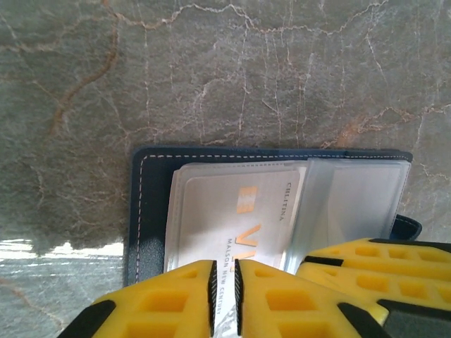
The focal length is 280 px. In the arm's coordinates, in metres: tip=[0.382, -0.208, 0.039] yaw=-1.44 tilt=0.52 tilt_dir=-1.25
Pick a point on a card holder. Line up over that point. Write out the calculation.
Card holder: at (156, 163)
Where the gripper would land: (205, 247)
Offset right in the picture: about -0.013 m
Offset up in the picture: about 0.034 m
Picture right, in the arm's axes = (cos(yaw), sin(yaw)) = (cos(-1.44), sin(-1.44)) = (0.130, -0.991)
Picture up, in the arm's axes = (-sin(yaw), cos(yaw)) = (0.991, 0.130)
Move = offset right * picture right + offset up * picture up = -0.013 * (0.130, -0.991) + 0.034 * (0.991, 0.130) = (0.032, 0.017) m
New position = tip + move = (0.382, -0.208) + (0.032, 0.017) = (0.414, -0.191) m
Distance to move = sqrt(0.032^2 + 0.017^2) = 0.036 m
Lined up already (within 0.02 m)? 0.036 >= 0.02, so no
